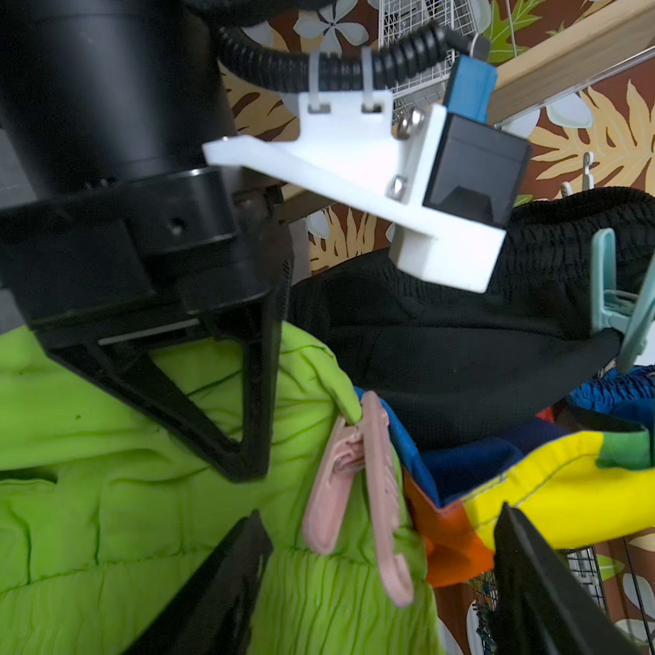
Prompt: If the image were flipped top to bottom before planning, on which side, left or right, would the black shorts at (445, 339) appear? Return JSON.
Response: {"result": "right"}

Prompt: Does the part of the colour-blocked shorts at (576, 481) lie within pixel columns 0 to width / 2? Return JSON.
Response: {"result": "no"}

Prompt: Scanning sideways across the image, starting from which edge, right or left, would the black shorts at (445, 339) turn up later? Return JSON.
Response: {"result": "left"}

